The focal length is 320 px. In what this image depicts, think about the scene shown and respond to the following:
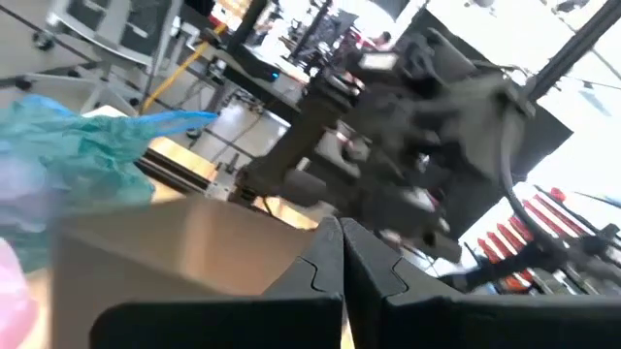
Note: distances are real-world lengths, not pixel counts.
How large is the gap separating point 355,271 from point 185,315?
49 millimetres

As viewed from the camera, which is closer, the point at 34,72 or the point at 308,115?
the point at 308,115

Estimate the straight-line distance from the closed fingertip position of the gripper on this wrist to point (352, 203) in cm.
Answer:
20.3

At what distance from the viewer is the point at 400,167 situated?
0.304 metres

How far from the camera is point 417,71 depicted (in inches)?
12.14

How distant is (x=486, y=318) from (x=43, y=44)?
10.094 feet

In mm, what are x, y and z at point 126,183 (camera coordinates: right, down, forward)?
(-294, 10, 492)

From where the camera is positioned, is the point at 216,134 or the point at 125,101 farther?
the point at 216,134

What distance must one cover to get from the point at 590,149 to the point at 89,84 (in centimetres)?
507.0

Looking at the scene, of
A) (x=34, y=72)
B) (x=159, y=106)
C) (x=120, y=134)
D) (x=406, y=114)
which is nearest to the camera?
(x=406, y=114)

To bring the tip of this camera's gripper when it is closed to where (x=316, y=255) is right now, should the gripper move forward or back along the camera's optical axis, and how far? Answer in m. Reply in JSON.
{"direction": "back", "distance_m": 0.036}

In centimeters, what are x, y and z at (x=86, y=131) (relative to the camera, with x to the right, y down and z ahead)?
(-34.0, -6.9, 46.7)

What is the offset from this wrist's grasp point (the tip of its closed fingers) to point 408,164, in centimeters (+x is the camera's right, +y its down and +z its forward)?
(8.3, -3.2, 19.6)

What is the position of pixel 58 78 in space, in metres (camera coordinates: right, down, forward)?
(-1.647, -0.644, 2.011)

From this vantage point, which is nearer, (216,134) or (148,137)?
(148,137)

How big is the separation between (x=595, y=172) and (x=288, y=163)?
14.558 ft

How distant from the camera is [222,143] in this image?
258.2 centimetres

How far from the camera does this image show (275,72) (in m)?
1.020

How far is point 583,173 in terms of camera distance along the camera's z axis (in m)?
3.665

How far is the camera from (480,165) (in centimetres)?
25.3

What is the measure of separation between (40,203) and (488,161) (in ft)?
1.703

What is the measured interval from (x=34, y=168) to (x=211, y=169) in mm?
471

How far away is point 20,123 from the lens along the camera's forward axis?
0.437 m

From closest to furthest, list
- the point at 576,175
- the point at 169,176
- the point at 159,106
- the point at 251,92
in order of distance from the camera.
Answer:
the point at 169,176
the point at 251,92
the point at 159,106
the point at 576,175

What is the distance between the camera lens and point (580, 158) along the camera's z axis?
369.6 centimetres

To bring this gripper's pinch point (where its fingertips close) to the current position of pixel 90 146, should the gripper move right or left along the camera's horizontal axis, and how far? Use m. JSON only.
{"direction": "left", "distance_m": 0.329}

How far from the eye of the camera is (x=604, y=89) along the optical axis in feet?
11.933
